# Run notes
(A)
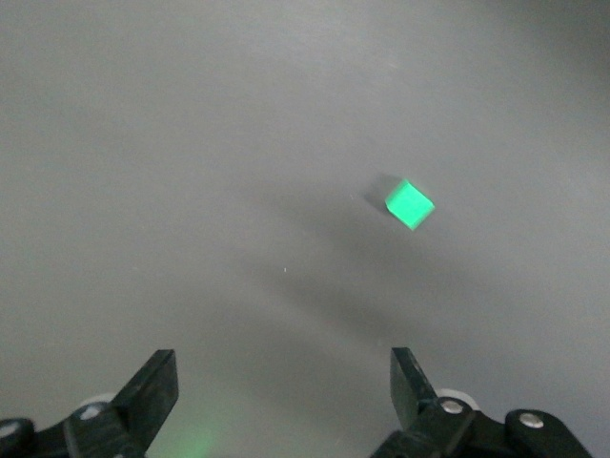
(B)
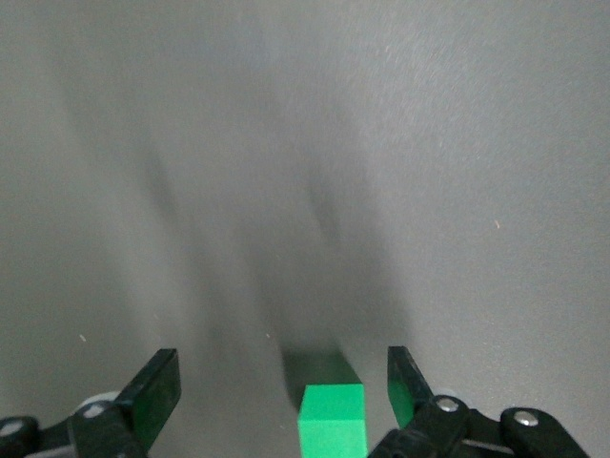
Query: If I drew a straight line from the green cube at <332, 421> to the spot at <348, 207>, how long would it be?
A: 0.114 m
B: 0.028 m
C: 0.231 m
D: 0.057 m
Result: A
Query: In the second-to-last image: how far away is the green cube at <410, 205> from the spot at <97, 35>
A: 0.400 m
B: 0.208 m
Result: A
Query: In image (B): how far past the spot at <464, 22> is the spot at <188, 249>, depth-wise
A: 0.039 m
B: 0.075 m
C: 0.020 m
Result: A
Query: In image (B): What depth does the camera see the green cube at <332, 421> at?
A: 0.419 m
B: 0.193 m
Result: B
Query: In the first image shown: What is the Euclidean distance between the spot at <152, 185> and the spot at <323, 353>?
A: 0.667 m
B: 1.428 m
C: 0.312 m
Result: C
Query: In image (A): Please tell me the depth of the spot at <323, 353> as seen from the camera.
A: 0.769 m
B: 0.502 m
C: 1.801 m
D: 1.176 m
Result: B
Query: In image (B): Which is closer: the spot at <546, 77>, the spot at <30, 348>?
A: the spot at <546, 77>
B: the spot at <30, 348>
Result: A
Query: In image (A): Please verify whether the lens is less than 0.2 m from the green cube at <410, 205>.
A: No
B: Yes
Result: A
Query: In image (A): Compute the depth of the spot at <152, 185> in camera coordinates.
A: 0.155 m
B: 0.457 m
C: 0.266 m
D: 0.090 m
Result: B
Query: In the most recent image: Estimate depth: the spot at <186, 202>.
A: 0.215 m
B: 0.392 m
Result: A
